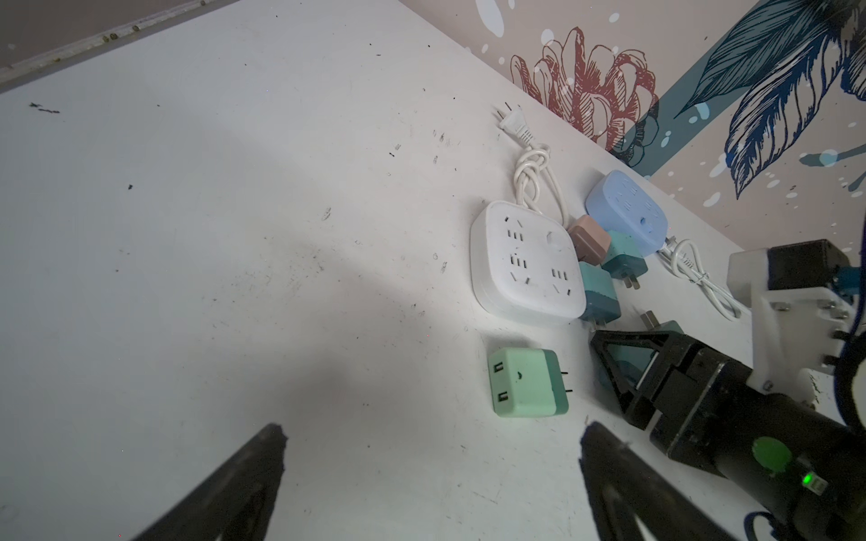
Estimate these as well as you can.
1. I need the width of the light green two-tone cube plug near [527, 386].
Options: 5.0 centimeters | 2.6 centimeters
5.0 centimeters
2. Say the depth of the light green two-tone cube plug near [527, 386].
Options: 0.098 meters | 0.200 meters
0.200 meters
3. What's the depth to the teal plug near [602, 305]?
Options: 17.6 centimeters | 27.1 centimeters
27.1 centimeters
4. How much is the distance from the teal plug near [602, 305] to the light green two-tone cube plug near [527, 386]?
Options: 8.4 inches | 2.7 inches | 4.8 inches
4.8 inches
